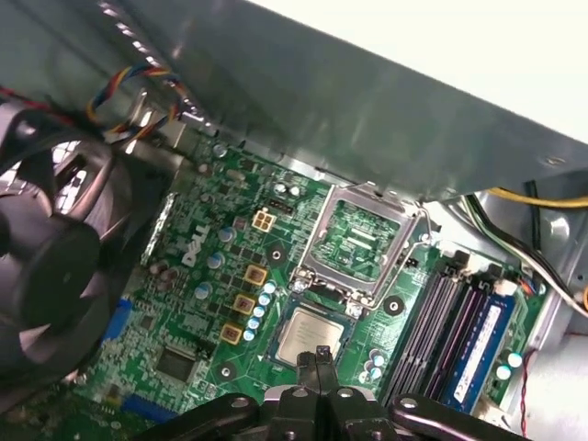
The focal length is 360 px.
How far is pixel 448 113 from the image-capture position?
8.6 centimetres

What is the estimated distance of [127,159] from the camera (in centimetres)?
13.6

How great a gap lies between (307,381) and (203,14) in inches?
4.91

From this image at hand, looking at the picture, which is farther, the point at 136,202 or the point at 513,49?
the point at 136,202

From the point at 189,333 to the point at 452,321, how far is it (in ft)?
0.51

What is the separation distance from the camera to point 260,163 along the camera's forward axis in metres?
0.22

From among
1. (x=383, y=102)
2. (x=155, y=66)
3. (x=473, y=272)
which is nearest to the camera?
(x=383, y=102)

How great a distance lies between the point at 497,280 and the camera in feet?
0.64

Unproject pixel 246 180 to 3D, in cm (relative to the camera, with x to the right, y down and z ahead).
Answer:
(-2.8, -2.7, 21.7)

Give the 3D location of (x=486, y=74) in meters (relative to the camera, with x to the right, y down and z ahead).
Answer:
(0.039, -0.031, 0.074)

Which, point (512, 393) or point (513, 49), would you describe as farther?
point (512, 393)

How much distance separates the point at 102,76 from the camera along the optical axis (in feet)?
0.47

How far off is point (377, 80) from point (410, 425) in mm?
89

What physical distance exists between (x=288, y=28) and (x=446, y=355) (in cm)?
19.4

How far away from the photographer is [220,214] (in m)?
0.22

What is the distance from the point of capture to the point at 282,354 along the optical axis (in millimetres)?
207

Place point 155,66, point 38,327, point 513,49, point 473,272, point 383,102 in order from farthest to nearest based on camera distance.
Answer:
point 473,272
point 155,66
point 38,327
point 383,102
point 513,49

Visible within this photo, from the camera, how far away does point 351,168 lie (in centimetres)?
18.5

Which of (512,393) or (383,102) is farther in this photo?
(512,393)

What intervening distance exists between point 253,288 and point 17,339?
117mm

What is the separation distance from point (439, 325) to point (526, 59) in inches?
6.57

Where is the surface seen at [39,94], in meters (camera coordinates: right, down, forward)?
(-0.085, -0.044, 0.120)

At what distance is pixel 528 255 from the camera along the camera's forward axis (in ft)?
0.68
